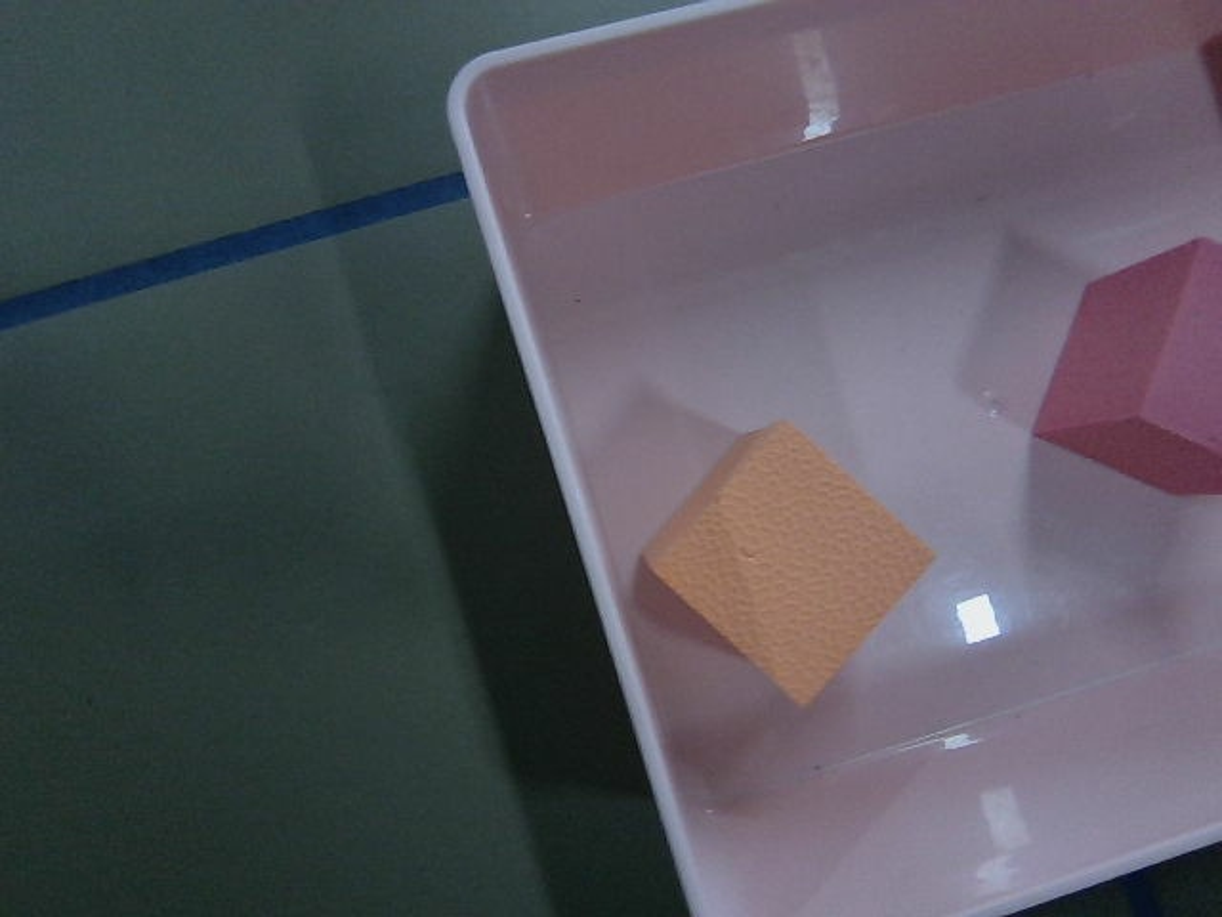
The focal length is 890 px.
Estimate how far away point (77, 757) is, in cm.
31.5
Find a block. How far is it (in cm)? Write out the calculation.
Location: (783, 553)
Edge pixels: (720, 631), (854, 482)
Apparent size = √((854 − 720)² + (631 − 482)²) = 200 px
Physical size ≈ 6.0 cm
Distance = focal length × physical size ÷ apparent size = 890 × 6.0 ÷ 200 = 26.7 cm
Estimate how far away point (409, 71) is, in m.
0.32
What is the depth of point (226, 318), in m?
0.32
